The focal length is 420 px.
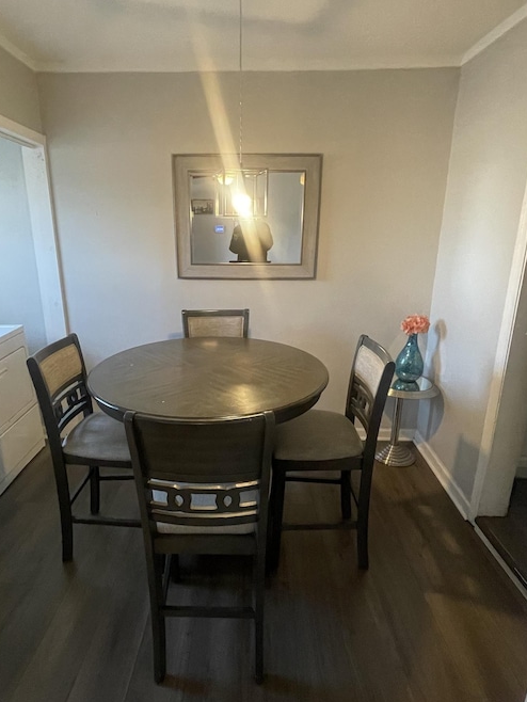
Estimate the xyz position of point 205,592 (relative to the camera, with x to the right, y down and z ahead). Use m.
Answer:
(-0.25, 1.02, 1.76)

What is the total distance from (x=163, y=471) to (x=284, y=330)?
173cm

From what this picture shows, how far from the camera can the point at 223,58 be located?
233cm

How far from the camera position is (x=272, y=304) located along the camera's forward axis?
2773 mm

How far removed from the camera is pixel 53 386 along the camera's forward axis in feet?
6.10

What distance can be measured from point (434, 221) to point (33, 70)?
256 centimetres

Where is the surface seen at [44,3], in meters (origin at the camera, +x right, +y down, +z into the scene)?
(-0.94, -1.48, 1.73)

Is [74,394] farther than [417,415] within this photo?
No

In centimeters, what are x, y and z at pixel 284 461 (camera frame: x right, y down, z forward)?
(8, 46, 177)

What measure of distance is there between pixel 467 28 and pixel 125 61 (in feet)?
5.87

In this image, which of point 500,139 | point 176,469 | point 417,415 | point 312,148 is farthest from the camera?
point 417,415

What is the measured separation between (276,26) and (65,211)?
1586 mm

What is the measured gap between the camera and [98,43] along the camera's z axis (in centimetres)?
214

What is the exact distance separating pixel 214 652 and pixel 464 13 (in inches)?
112

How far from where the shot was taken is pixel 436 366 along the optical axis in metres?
2.74

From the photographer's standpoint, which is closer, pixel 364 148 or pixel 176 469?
pixel 176 469

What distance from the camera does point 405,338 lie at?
2879mm

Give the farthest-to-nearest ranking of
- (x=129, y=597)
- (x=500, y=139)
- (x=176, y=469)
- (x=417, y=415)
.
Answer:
(x=417, y=415)
(x=500, y=139)
(x=129, y=597)
(x=176, y=469)

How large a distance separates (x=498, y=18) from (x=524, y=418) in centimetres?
185

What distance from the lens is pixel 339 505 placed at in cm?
239

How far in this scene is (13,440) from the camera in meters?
2.47

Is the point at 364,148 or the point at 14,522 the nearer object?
the point at 14,522

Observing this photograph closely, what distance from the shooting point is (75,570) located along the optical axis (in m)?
1.86
